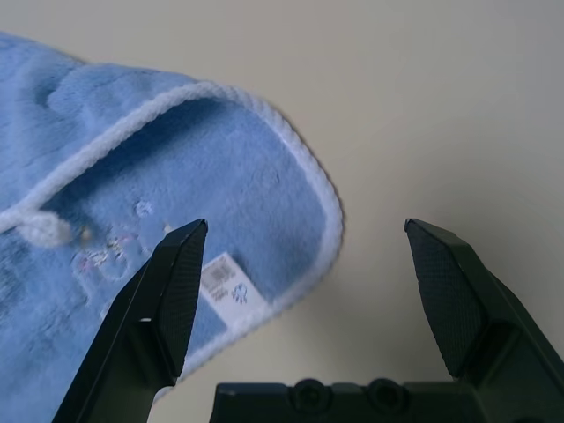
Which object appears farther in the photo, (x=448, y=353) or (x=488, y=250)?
(x=488, y=250)

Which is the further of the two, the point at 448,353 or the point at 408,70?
the point at 408,70

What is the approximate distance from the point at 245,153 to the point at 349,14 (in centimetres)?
9.7

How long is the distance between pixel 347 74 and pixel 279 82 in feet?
0.122

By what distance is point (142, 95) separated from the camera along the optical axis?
17.8 cm

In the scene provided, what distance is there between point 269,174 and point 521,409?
0.140 metres

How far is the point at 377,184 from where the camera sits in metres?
0.182

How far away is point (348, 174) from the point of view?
18.4cm

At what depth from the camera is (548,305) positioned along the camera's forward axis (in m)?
0.168

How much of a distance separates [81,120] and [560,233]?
254 millimetres

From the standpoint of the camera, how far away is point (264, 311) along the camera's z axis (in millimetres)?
178

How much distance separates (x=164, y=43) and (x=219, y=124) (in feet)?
0.206

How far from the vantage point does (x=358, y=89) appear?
0.614 feet

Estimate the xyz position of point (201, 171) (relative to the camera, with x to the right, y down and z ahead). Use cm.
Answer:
(-4.1, -2.2, 18.8)

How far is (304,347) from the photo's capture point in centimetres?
17.7

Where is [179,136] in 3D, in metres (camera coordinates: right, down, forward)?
(-0.053, -0.041, 0.189)

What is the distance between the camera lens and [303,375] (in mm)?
176

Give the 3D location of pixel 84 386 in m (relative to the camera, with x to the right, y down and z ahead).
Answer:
(-0.036, 0.033, 0.064)

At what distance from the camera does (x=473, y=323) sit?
0.082 m

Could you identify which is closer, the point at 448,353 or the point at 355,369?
the point at 448,353

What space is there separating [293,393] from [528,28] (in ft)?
0.712
